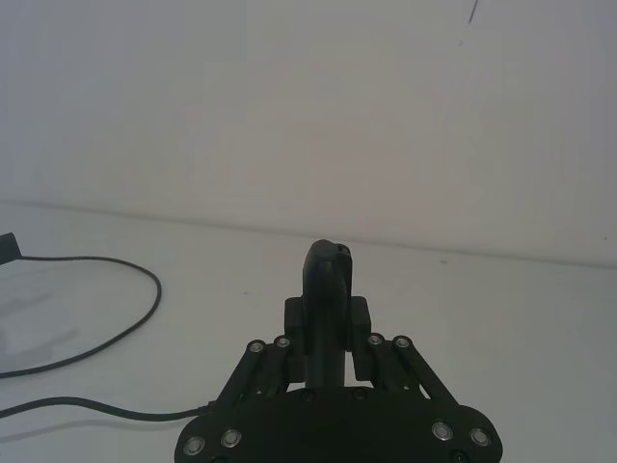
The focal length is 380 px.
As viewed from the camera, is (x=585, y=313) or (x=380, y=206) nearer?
(x=585, y=313)

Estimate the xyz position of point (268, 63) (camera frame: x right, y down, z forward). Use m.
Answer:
(-0.054, -0.219, 0.490)

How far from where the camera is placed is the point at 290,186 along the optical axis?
0.567m

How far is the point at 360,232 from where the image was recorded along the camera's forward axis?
577mm

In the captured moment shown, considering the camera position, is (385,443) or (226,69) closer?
(385,443)

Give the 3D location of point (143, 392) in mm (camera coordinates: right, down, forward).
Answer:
(-134, 128, 300)

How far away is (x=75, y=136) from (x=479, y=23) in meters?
0.589

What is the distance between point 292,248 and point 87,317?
0.795 feet

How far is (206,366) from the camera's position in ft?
1.053

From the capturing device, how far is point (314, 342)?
153mm

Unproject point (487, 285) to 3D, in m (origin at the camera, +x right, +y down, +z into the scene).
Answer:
(0.212, 0.065, 0.452)

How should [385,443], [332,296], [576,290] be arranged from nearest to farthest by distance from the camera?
[385,443]
[332,296]
[576,290]

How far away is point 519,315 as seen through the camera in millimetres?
404

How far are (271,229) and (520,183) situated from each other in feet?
1.184

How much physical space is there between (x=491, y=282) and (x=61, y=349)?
461 millimetres

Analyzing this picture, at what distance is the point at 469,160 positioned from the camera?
49.6 centimetres

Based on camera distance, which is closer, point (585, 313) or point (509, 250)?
point (585, 313)

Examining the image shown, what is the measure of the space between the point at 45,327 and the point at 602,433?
1.576 ft

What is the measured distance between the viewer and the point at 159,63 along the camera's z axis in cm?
51.6

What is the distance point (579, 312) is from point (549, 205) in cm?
15.6

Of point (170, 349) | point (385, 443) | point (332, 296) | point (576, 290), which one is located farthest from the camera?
point (576, 290)

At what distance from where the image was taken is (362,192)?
21.63 inches

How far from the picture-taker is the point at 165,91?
0.533 metres
